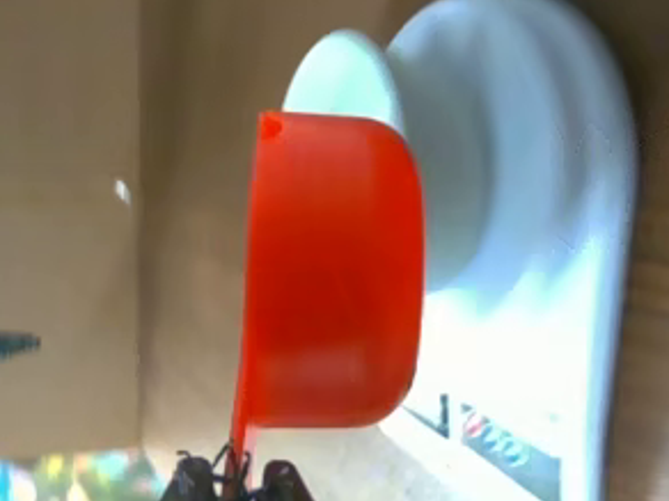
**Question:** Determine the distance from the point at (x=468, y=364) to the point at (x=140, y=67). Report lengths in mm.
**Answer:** 846 millimeters.

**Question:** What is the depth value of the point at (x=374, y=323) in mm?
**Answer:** 99 millimeters.

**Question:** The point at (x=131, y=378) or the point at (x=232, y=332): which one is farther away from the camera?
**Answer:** The point at (x=131, y=378).

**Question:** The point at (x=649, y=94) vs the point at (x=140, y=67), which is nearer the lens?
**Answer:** The point at (x=649, y=94).

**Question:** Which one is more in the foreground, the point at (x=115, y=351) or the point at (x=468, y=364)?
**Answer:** The point at (x=468, y=364).

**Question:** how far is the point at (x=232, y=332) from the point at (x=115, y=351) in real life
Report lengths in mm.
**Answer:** 463 millimeters.

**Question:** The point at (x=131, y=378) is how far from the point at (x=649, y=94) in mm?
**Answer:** 967 millimeters.

